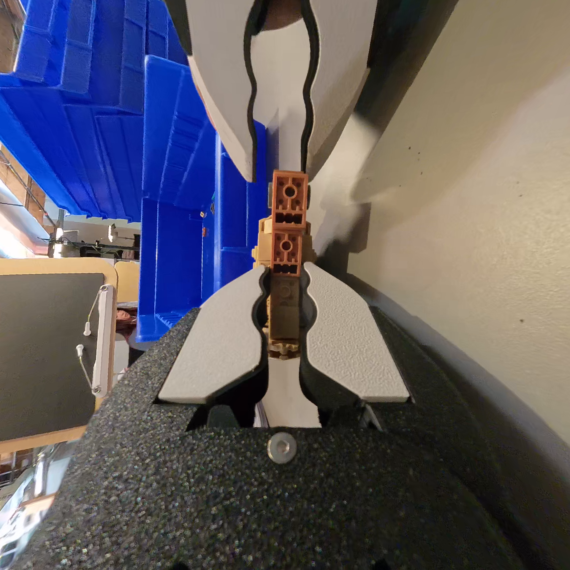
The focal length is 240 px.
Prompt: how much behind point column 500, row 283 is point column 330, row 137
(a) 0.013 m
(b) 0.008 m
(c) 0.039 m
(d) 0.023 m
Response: (c)

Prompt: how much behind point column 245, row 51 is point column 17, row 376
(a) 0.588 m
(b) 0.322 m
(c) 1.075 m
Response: (b)

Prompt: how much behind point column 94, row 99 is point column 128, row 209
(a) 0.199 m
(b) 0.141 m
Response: (a)

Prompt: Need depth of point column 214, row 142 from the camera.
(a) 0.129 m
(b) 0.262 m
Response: (b)

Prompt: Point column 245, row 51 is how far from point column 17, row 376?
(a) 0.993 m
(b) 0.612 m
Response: (b)

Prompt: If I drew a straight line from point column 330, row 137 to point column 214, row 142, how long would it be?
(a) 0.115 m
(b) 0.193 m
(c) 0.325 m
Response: (b)

